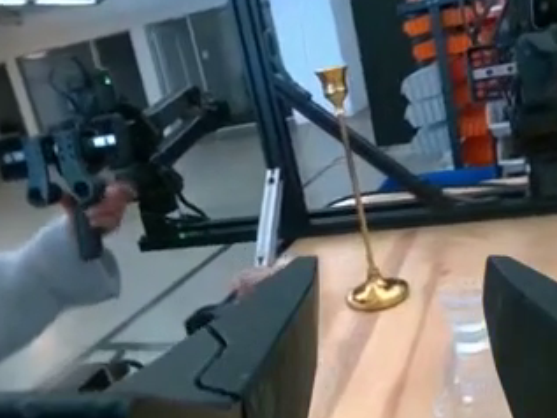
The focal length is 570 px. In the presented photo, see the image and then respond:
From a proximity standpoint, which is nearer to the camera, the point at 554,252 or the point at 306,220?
the point at 554,252

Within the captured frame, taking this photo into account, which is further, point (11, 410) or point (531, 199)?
point (531, 199)

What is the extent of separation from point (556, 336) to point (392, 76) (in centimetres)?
388.0

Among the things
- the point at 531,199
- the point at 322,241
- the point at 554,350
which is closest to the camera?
the point at 554,350

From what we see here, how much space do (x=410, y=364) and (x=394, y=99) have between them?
11.578 feet

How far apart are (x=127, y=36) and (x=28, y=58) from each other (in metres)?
0.816

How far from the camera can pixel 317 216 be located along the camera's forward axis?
0.844 meters

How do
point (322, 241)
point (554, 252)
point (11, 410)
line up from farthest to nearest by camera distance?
point (322, 241) > point (554, 252) > point (11, 410)

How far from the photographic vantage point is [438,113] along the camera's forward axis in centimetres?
264.9

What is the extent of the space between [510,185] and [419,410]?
1.540ft

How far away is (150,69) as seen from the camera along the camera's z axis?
4.819 meters

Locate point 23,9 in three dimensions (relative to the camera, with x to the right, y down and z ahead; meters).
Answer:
(-2.034, -1.613, 4.731)

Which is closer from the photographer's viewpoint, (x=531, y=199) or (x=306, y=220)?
(x=531, y=199)

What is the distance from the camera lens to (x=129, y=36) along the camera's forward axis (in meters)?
4.776

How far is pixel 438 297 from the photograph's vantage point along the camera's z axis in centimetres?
55.3

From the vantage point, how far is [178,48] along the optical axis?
4.774 m

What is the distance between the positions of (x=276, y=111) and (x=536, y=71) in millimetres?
369

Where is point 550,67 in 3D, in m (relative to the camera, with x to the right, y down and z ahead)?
(0.250, -0.130, 0.490)

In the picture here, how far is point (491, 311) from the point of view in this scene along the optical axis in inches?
3.88

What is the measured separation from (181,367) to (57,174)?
0.522 metres

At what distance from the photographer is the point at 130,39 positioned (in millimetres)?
4782

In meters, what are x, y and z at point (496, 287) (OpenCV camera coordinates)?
(0.038, 0.014, 0.096)

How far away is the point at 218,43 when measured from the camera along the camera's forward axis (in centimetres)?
473.9
